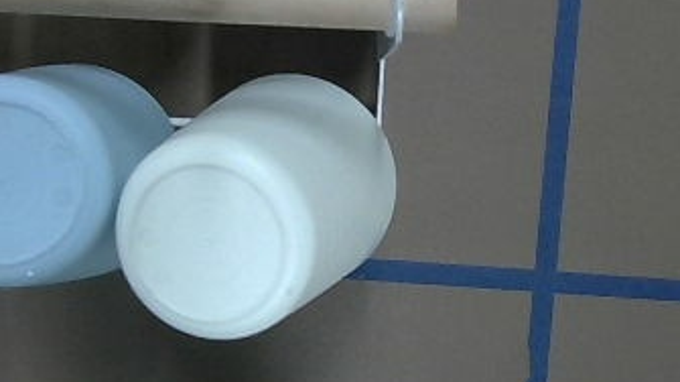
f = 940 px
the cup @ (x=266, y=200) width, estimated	0.059m
